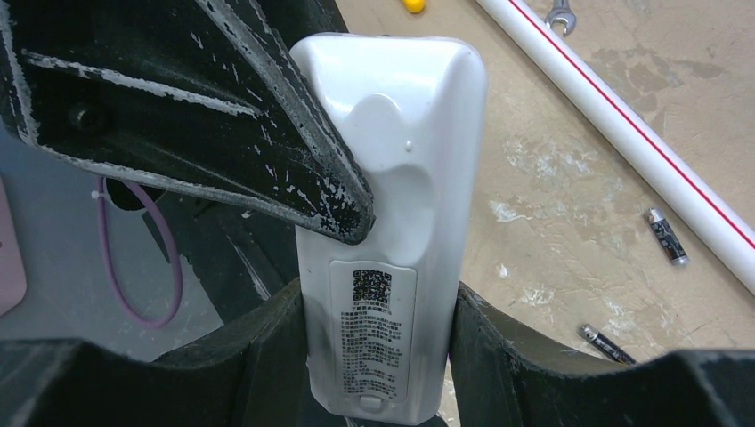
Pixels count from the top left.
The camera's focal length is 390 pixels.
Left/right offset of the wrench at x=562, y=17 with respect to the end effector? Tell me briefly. That's 15.6 cm right.
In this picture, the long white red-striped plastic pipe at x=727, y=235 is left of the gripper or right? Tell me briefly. Pretty sure it's right.
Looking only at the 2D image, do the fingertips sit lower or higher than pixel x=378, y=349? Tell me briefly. In the 2D image, the fingertips appear higher than pixel x=378, y=349.
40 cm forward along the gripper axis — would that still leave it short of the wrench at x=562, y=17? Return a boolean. false
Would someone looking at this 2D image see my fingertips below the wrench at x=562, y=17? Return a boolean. True.
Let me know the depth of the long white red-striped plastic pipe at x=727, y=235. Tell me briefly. The depth is 24.7 cm.
